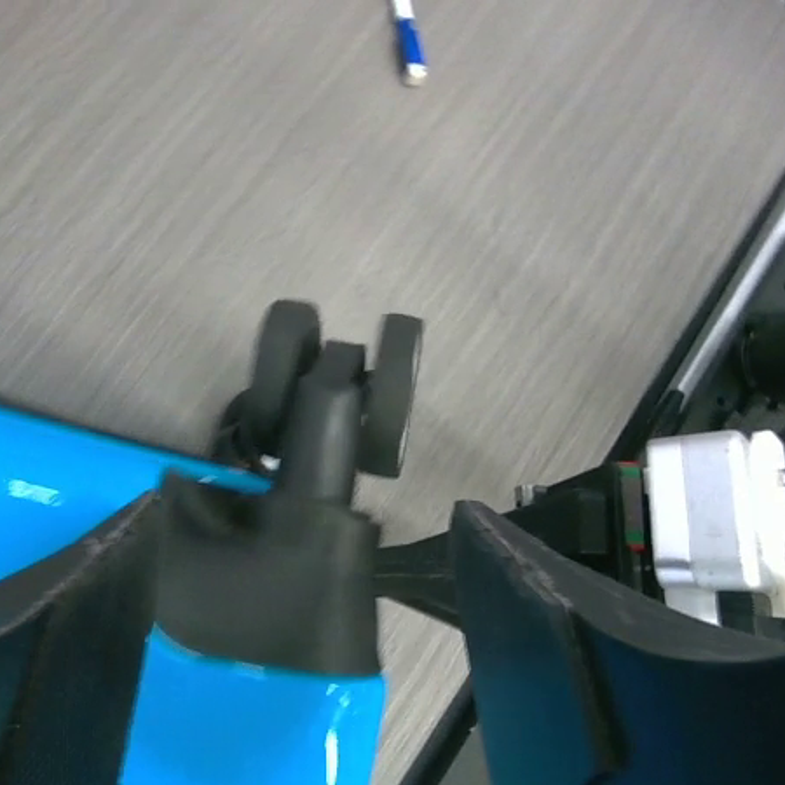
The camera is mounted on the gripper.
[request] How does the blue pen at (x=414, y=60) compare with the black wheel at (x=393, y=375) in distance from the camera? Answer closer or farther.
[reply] Farther.
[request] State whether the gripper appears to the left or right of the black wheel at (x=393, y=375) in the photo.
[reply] Left.
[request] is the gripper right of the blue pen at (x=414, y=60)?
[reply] Nope.
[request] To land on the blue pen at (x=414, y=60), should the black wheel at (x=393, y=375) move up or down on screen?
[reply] Up.
